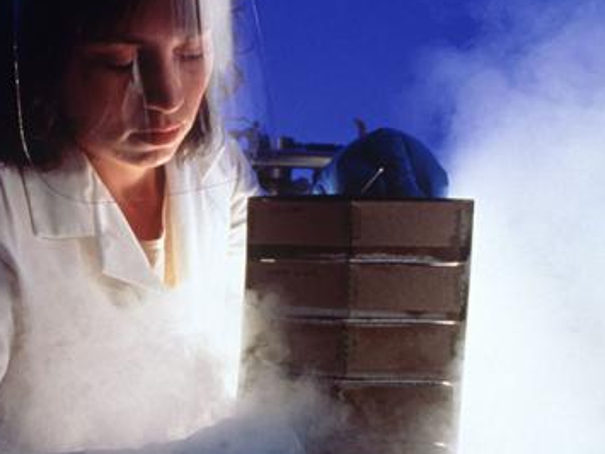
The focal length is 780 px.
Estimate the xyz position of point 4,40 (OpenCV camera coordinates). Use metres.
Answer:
(-0.45, -0.28, 1.15)

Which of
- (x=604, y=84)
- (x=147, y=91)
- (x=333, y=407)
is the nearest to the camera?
(x=333, y=407)

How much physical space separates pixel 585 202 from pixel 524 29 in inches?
35.3

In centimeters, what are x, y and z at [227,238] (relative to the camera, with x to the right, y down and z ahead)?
(-15, 2, 151)

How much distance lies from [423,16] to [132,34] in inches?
59.8

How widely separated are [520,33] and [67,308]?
56.3 inches

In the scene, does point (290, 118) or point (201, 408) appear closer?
point (201, 408)

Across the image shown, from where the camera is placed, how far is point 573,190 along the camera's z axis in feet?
4.46

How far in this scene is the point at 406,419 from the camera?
0.81 metres

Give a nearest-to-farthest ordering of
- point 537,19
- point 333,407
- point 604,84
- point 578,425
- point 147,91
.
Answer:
point 333,407 → point 147,91 → point 578,425 → point 604,84 → point 537,19

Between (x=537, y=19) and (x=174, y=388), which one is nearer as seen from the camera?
(x=174, y=388)

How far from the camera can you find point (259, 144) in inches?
49.5

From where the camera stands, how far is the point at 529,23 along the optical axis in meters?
2.12

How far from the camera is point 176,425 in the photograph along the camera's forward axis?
1.35m

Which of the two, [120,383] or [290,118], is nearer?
[120,383]

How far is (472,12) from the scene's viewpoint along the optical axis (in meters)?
2.30

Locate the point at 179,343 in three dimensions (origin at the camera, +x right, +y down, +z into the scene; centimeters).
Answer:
(-20, 19, 126)

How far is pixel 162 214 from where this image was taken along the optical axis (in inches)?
56.4

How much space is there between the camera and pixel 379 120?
2.26 meters

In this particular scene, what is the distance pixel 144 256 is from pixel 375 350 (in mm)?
576

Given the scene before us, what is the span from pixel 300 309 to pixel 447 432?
0.20m

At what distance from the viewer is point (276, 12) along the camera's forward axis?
2.27 m

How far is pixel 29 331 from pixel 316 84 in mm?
1260
